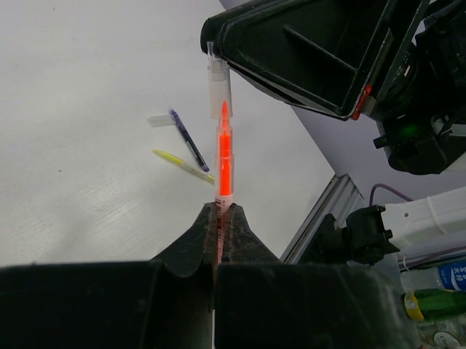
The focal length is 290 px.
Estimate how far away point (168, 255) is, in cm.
8.1
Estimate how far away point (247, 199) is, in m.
0.499
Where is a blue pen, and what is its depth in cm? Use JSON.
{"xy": [178, 123], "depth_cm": 45.8}
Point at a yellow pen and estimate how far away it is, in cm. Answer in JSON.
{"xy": [170, 158], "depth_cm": 42.0}
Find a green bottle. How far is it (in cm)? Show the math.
Position in the image: (424, 305)
Edge pixels: (434, 289), (434, 319)
Span in pixels = 319 − 289 = 30 px
True span ≈ 6.5 cm
Distance from the camera = focal length × true span ÷ span in pixels = 290 × 6.5 ÷ 30 = 62.8 cm
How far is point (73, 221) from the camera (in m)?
0.305
